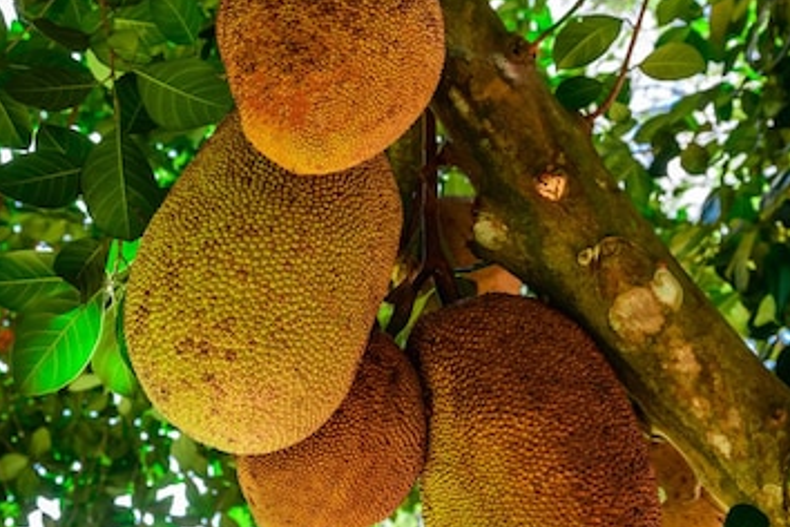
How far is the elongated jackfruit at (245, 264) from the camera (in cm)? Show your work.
Endpoints: (374, 157), (266, 454)
Actual size ≈ 24.9 cm
Size in the image = √((374 - 266)² + (454 - 157)²) = 316 px
Focal length ≈ 1030 px
Depth = focal length × actual size / size in the image = 1030 × 24.9 / 316 = 81.2 cm
